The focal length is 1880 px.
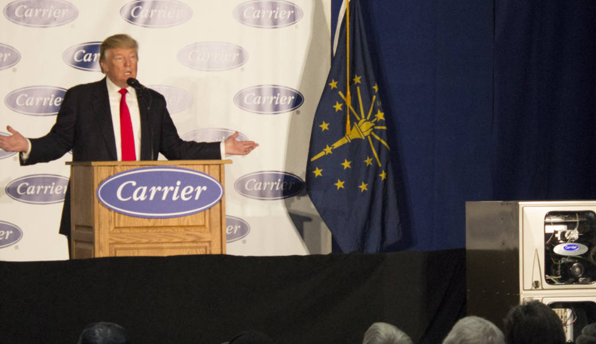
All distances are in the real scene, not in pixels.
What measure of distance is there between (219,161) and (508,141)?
592 centimetres

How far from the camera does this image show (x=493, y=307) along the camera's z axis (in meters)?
10.5

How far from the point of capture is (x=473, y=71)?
15.2 m

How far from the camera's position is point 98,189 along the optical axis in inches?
365

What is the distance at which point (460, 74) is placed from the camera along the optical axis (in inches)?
598

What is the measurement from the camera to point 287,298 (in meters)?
10.5

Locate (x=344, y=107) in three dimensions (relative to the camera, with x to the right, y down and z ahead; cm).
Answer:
(34, -48, 1396)

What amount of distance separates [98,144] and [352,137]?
9.96 ft

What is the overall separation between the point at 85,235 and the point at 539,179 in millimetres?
6152

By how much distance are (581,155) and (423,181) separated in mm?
1359

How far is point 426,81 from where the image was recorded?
49.5 feet

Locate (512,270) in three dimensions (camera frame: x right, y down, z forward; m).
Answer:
(1.15, 0.53, 10.06)

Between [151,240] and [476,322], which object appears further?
[151,240]

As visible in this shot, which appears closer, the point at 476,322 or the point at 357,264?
the point at 476,322

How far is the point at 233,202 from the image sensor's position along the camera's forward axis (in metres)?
14.5

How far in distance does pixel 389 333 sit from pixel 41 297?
3.77 m

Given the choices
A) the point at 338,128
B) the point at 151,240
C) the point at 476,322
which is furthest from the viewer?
the point at 338,128

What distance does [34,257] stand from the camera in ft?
45.3

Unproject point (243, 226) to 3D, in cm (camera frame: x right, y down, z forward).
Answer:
(-42, 42, 1454)

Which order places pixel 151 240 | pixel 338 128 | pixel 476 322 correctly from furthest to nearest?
pixel 338 128, pixel 151 240, pixel 476 322

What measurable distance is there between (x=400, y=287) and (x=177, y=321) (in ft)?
5.26

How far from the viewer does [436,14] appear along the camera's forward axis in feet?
49.6
